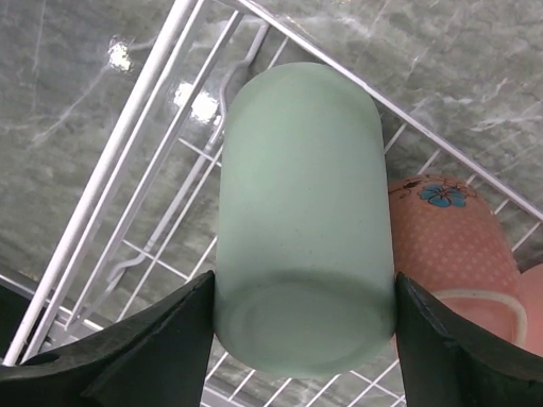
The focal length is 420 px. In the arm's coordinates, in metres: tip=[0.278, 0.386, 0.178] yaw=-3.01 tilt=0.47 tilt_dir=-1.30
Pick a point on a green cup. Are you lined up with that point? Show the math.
Green cup: at (305, 303)
Where the gripper would land: (304, 284)
Offset right in the picture ≈ 0.003 m
Offset up in the picture ≈ 0.007 m (measured parallel to the ground, though from here the point appears below the landing spot)
Picture right, in the arm's axes = (cos(yaw), sin(yaw)) = (cos(-3.01), sin(-3.01)) = (-0.991, -0.131)
Picture up, in the arm's axes = (-sin(yaw), cos(yaw)) = (0.131, -0.991)
Move = offset right · picture right + offset up · picture up = 0.003 · (-0.991, -0.131) + 0.007 · (0.131, -0.991) = (-0.002, -0.007) m
Target = tip + move = (0.278, 0.386) + (-0.002, -0.007) = (0.276, 0.379) m
Distance to move = √((-0.002)² + (-0.007)²) = 0.007 m
Lined up (within 0.02 m)? 0.007 < 0.02, so yes
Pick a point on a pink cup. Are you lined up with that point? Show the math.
Pink cup: at (450, 242)
Where the gripper would land: (304, 284)
Offset right in the picture ≈ 0.059 m
Offset up in the picture ≈ 0.001 m
Picture right, in the arm's axes = (cos(yaw), sin(yaw)) = (cos(-3.01), sin(-3.01)) = (-0.991, -0.131)
Picture up, in the arm's axes = (-sin(yaw), cos(yaw)) = (0.131, -0.991)
Move = offset right · picture right + offset up · picture up = 0.059 · (-0.991, -0.131) + 0.001 · (0.131, -0.991) = (-0.058, -0.009) m
Target = tip + move = (0.278, 0.386) + (-0.058, -0.009) = (0.220, 0.377) m
Distance to move = √((-0.058)² + (-0.009)²) = 0.059 m
Lined up (within 0.02 m)? 0.059 ≥ 0.02, so no
